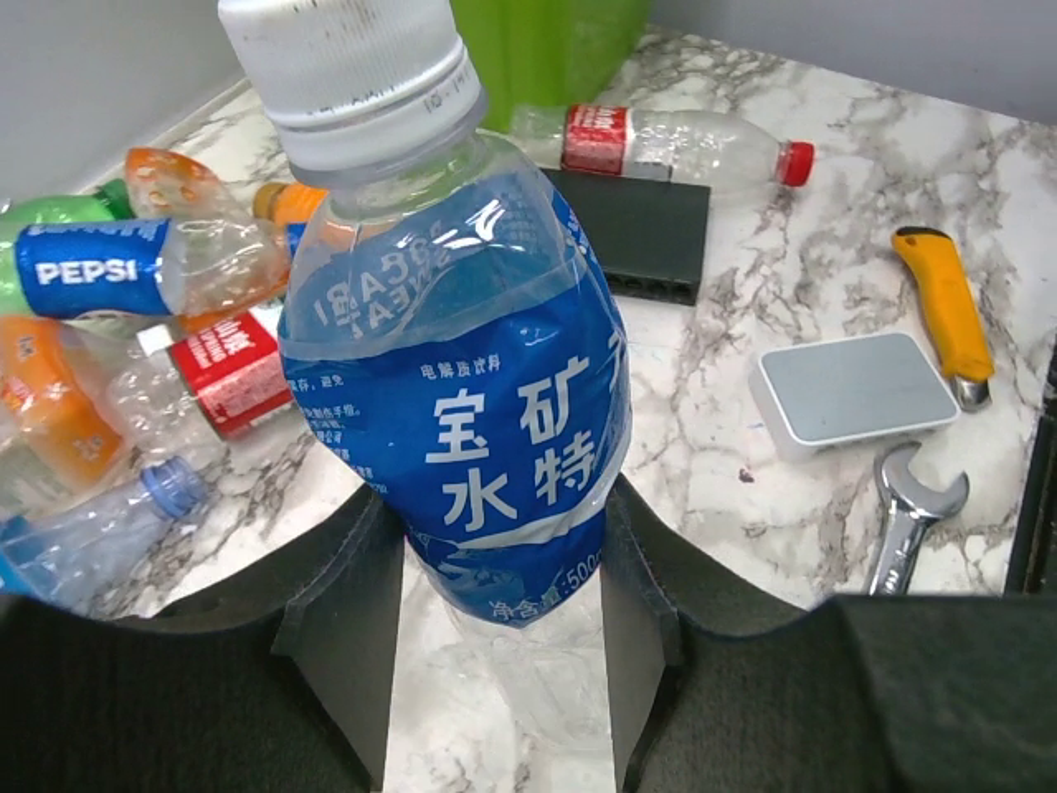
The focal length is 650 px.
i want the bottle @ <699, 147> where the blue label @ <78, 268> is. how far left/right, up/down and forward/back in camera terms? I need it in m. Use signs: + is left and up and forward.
+0.389, -0.113, -0.109

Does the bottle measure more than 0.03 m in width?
Yes

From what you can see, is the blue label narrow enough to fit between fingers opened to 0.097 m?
Yes

